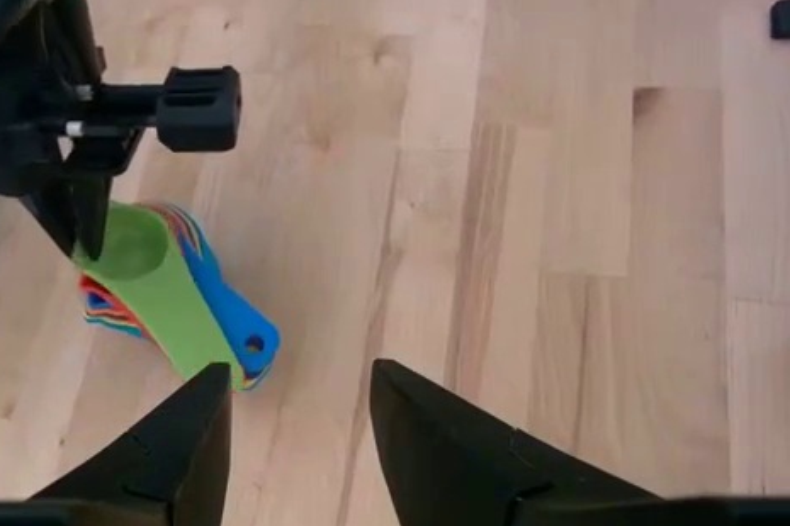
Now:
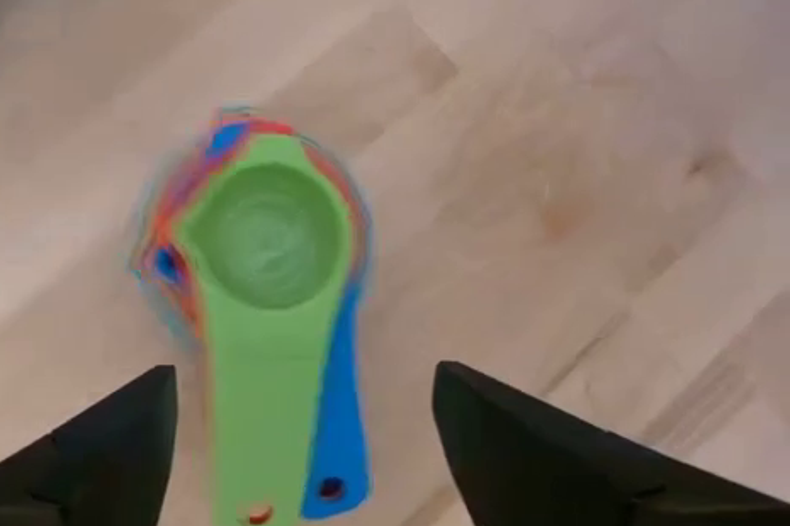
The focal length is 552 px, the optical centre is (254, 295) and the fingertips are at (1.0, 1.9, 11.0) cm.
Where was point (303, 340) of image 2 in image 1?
[172, 277]
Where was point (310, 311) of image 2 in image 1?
[170, 264]
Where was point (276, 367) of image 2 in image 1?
[168, 298]
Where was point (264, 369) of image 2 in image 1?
[163, 303]
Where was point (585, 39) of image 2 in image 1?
[268, 54]
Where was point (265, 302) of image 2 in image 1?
[142, 272]
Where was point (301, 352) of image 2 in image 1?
[175, 283]
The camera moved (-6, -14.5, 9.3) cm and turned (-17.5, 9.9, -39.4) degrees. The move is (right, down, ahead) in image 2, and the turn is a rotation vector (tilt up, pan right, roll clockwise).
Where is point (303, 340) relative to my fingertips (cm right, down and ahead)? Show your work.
Match in image 1: (172, 277)
Lens distortion: small
Corrected for the turn = (172, 277) rotated by (17.5, -9.9, 39.4) degrees = (163, 21)
Parallax in y = 21 - 340 = -319 px
Pixels from centre = 21 - 295 = -274 px
Depth = (focal length * move down - pixels from centre * move ahead) / parallax = (552 * (-14.5) - (-274) * 9.3) / (-319) = (-8004 - (-2548.2)) / (-319) = -5455.8 / (-319) = 17.1 cm
Right of the camera = (x - centre x) * depth / focal length = (303 - 254) * 17.1 / 552 = 1.5 cm
Down from the camera = (y - centre y) * depth / focal length = (340 - 295) * 17.1 / 552 = 1.4 cm
From the fingertips = (right, down, depth) - fingertips = (1.5, 1.4, 17.1) - (1.0, 1.9, 11.0) = (0.5, -0.5, 6.1) cm
Between the fingers? no
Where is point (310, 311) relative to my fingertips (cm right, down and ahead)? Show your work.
Match in image 1: (170, 264)
Lens distortion: small
Corrected for the turn = (170, 264) rotated by (17.5, -9.9, 39.4) degrees = (170, 7)
Parallax in y = 7 - 311 = -304 px
Pixels from centre = 7 - 295 = -288 px
Depth = (focal length * move down - pixels from centre * move ahead) / parallax = (552 * (-14.5) - (-288) * 9.3) / (-304) = (-8004 - (-2678.4)) / (-304) = -5325.6 / (-304) = 17.5 cm
Right of the camera = (x - centre x) * depth / focal length = (310 - 254) * 17.5 / 552 = 1.8 cm
Down from the camera = (y - centre y) * depth / focal length = (311 - 295) * 17.5 / 552 = 0.5 cm
From the fingertips = (right, down, depth) - fingertips = (1.8, 0.5, 17.5) - (1.0, 1.9, 11.0) = (0.8, -1.4, 6.5) cm
Between the fingers? no
